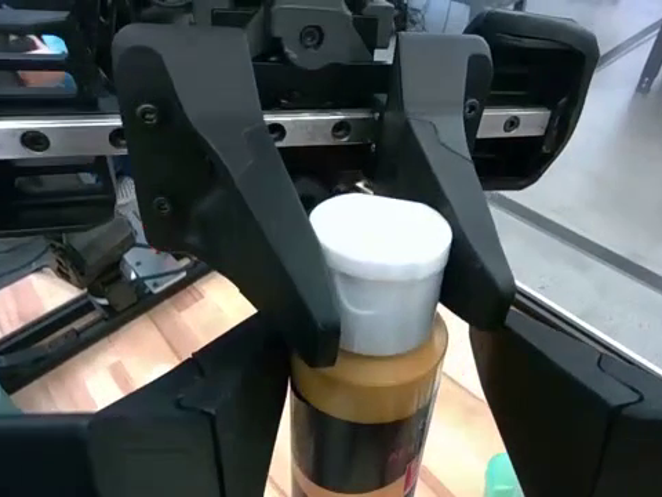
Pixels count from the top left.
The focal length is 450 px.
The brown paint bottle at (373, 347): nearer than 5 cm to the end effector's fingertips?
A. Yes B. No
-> A.
